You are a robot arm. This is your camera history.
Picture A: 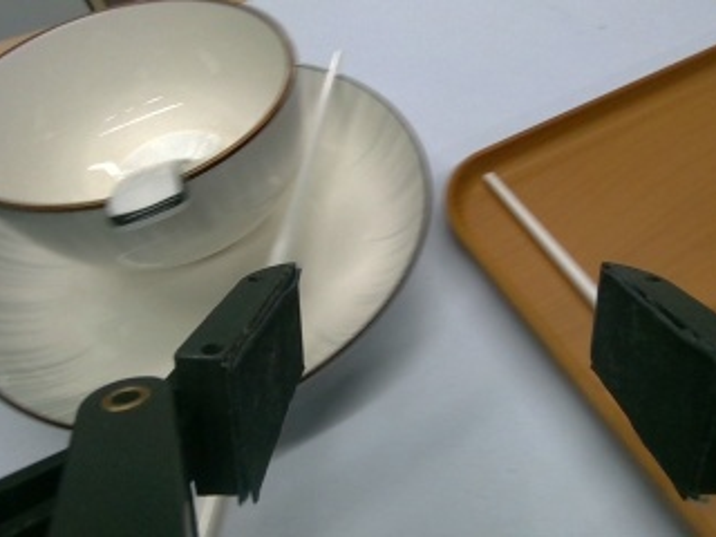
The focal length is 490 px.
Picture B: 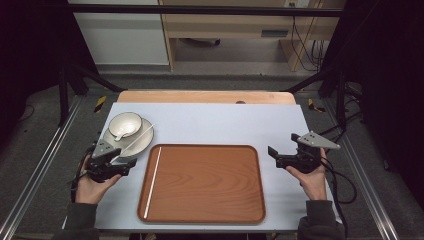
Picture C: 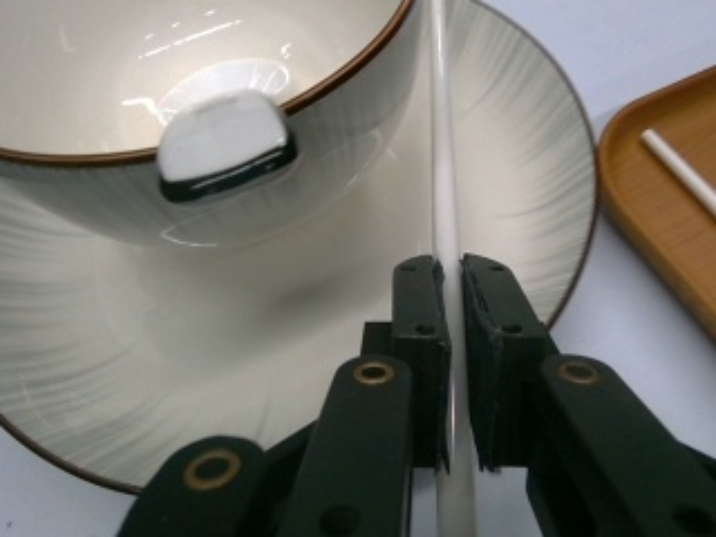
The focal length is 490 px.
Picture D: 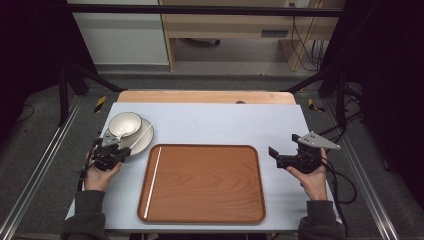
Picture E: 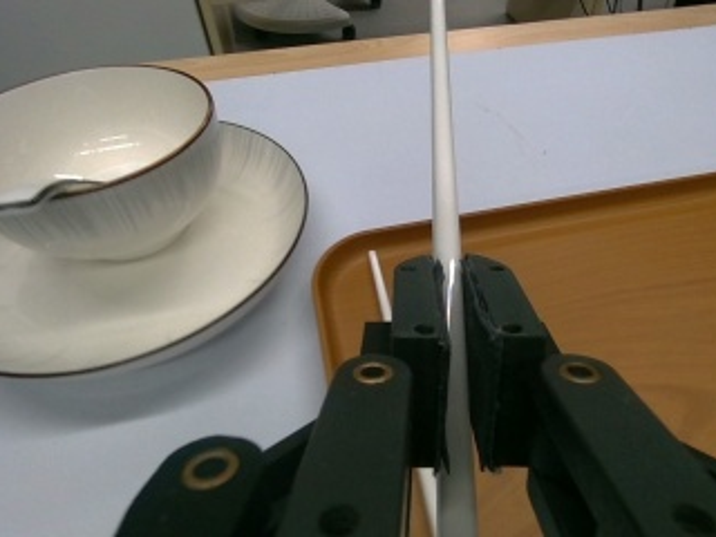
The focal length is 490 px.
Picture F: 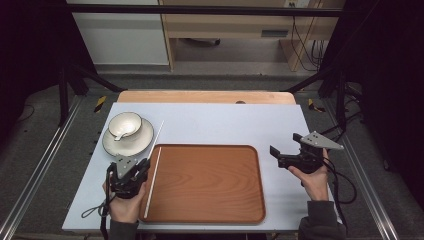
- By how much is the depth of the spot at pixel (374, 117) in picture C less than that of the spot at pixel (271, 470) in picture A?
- 0.059 m
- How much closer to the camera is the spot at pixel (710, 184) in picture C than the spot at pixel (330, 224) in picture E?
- 0.134 m
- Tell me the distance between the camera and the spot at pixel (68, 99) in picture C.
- 0.122 m
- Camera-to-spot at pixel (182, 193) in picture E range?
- 0.219 m
